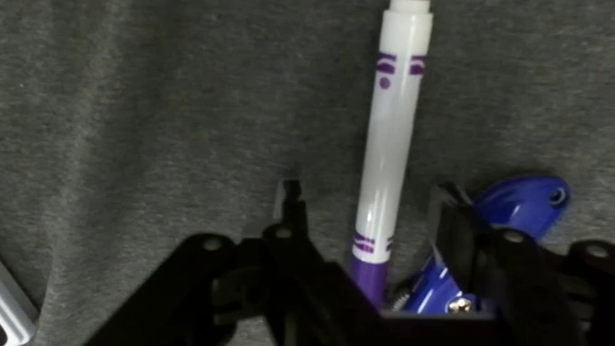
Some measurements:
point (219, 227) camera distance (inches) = 7.3
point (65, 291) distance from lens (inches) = 7.6
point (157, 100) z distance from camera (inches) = 6.6
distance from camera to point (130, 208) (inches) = 7.2
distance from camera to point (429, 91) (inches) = 6.6
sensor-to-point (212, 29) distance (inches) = 6.3
